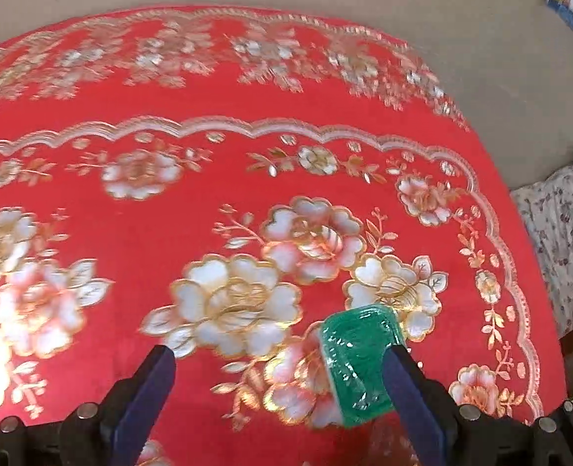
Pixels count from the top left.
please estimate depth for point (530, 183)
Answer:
Depth: 80.9 centimetres.
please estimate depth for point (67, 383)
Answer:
Depth: 10.4 centimetres.
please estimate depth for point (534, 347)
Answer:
Depth: 17.0 centimetres.
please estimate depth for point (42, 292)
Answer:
Depth: 12.2 centimetres.
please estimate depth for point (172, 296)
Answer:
Depth: 14.0 centimetres.
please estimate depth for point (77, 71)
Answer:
Depth: 22.1 centimetres.
